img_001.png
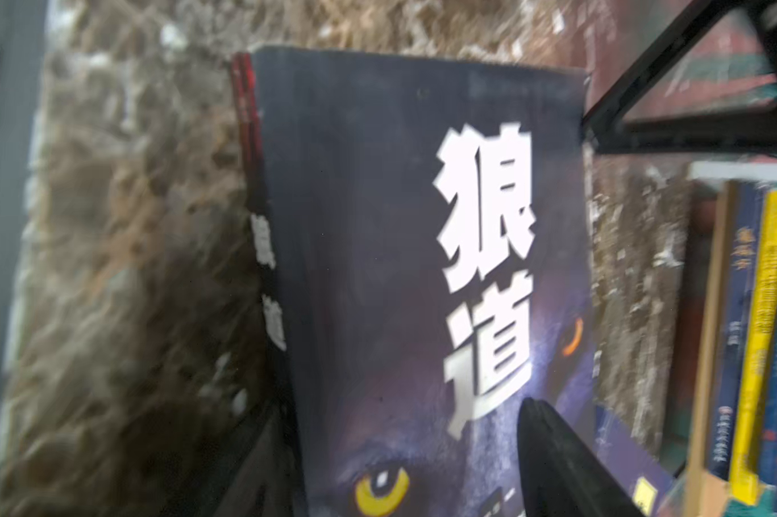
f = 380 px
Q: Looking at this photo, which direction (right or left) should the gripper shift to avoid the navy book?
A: Left
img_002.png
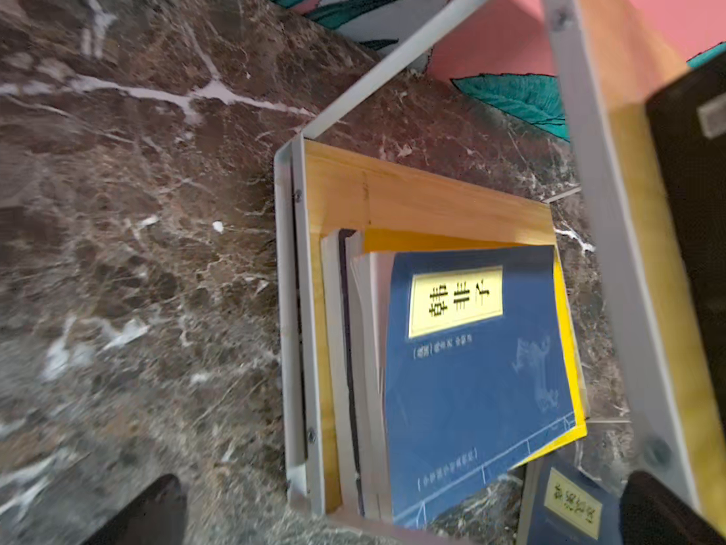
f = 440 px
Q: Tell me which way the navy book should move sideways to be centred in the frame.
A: Left
